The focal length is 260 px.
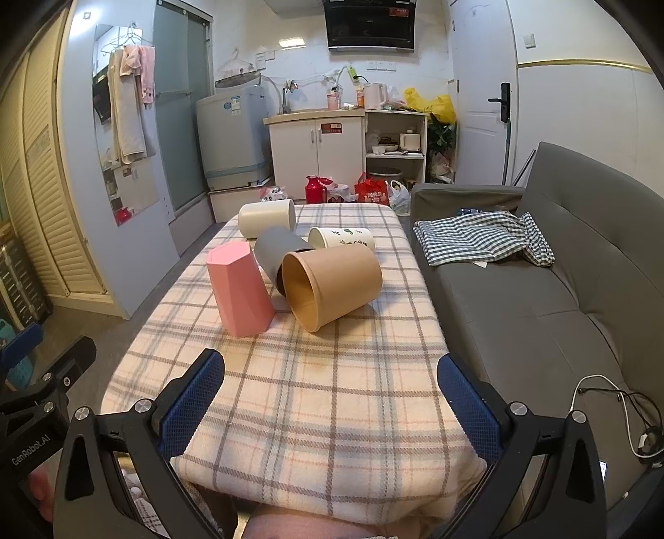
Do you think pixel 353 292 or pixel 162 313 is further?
pixel 162 313

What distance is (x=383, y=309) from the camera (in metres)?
0.31

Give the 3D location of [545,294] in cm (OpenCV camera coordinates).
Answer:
(65.9, 4.8, 58.5)

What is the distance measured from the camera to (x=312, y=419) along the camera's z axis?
0.20 metres

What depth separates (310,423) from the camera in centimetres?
19.4

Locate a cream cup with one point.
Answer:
(268, 219)

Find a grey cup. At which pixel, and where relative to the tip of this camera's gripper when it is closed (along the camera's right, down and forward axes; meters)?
(276, 253), offset (-0.070, -0.068, 0.183)

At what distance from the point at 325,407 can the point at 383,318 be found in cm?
13.0

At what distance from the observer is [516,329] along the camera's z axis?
502mm

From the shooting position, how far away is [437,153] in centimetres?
186.8

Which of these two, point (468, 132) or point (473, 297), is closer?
point (473, 297)

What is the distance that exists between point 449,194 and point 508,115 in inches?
29.48

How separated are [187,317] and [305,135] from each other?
1.77 m

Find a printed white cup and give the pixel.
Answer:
(342, 239)

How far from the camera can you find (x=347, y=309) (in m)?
0.27

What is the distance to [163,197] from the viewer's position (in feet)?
4.42

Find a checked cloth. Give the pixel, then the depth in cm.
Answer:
[484,239], 78.2 cm

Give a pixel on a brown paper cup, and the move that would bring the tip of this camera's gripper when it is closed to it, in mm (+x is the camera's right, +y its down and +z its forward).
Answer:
(332, 286), offset (-1, -29, 119)

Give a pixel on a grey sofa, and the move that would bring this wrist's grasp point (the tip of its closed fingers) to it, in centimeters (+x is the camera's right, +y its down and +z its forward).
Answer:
(540,299), offset (61.6, 2.4, 44.5)

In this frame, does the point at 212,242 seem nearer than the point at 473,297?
Yes

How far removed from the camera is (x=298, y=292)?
1.042 feet

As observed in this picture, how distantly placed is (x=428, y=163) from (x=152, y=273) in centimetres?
222.0

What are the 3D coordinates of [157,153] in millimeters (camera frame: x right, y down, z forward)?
(-1101, -792, 1190)
